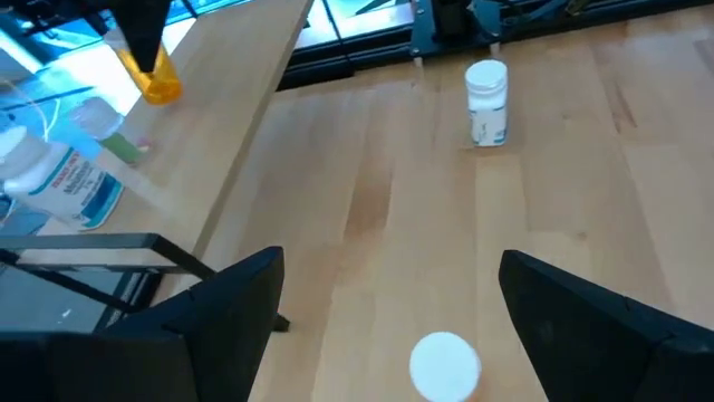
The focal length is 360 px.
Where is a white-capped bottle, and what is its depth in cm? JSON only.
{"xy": [446, 365], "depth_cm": 23.7}
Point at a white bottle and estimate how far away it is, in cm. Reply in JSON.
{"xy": [486, 103], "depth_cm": 36.5}
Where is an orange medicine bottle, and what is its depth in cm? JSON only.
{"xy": [160, 77], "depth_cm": 35.8}
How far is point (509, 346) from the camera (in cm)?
29.1
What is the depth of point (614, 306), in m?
0.066
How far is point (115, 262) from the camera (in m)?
0.278
